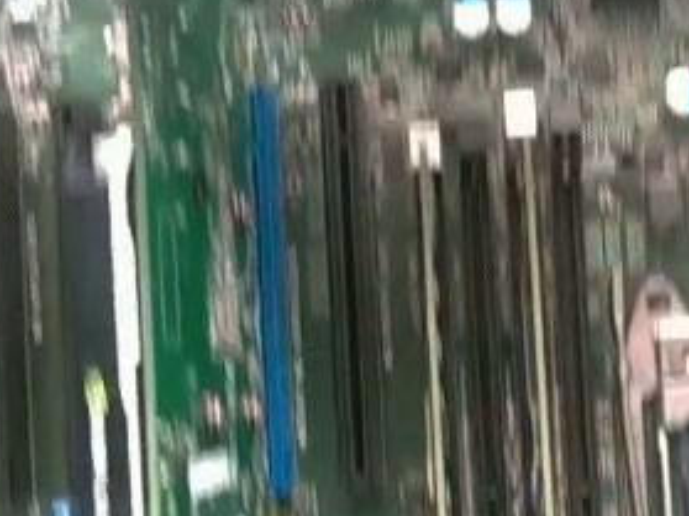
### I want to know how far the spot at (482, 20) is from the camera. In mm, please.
223 millimetres.

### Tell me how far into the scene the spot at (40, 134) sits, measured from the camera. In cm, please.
24.1 centimetres.

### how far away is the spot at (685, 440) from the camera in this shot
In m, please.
0.204 metres.

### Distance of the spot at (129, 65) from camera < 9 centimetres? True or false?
False.

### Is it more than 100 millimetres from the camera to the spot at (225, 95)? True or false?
True.

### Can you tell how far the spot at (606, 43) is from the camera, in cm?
22.3 centimetres.

